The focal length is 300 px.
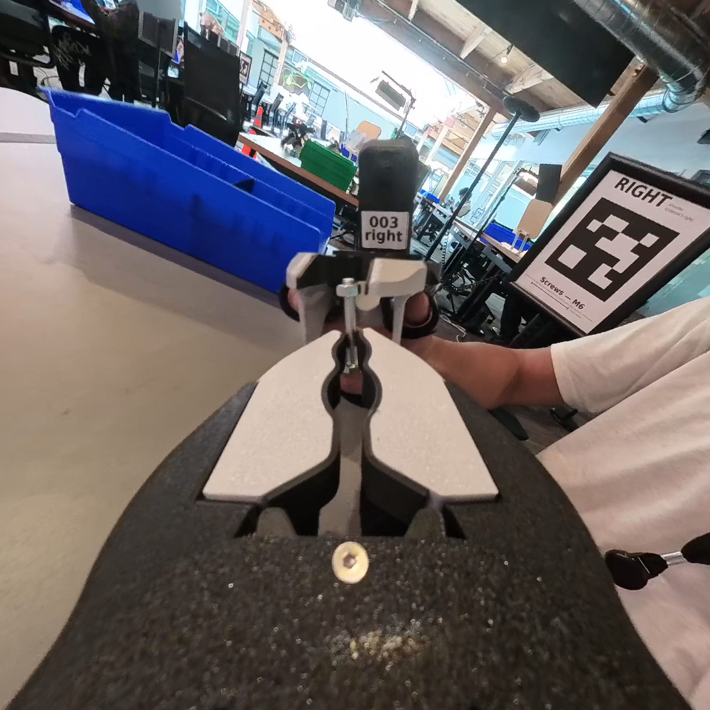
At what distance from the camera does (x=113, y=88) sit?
8.638 feet

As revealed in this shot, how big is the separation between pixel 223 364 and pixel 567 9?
4.667m

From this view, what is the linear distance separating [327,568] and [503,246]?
104.92 inches

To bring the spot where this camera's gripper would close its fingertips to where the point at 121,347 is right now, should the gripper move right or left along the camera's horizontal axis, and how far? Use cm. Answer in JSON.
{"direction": "left", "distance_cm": 17.6}

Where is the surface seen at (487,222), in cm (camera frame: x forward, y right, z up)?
(278.1, 123.4, 123.4)

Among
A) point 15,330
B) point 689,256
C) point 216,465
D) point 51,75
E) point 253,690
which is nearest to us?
point 253,690

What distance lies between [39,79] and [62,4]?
2.405 ft

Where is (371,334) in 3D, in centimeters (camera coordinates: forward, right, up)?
(12.0, 0.7, 0.8)

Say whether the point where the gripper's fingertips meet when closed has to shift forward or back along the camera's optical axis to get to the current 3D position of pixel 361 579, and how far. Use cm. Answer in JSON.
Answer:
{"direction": "back", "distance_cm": 9.5}

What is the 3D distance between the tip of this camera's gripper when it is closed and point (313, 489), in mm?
85

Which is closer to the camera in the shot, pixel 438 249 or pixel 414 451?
pixel 414 451

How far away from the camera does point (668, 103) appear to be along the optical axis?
2986mm

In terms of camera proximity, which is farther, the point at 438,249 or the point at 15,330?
the point at 438,249

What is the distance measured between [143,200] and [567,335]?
31.47 inches

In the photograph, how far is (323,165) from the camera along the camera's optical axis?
4.965ft

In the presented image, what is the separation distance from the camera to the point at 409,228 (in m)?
0.247

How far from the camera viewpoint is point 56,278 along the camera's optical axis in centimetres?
24.9

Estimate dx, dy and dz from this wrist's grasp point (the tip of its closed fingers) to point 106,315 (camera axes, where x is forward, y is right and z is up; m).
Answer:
(0.101, -0.202, 0.023)

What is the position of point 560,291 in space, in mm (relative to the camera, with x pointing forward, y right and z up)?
(667, 461, 142)

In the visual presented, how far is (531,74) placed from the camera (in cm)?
438.6

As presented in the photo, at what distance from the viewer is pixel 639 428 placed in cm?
33.0

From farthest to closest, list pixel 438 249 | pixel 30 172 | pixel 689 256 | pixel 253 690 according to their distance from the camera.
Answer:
pixel 438 249
pixel 689 256
pixel 30 172
pixel 253 690

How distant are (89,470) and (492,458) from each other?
200 mm

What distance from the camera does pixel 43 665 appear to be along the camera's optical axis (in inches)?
1.67

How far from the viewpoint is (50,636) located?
11.5cm

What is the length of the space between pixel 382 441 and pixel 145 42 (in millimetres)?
3503

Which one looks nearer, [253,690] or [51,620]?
[253,690]
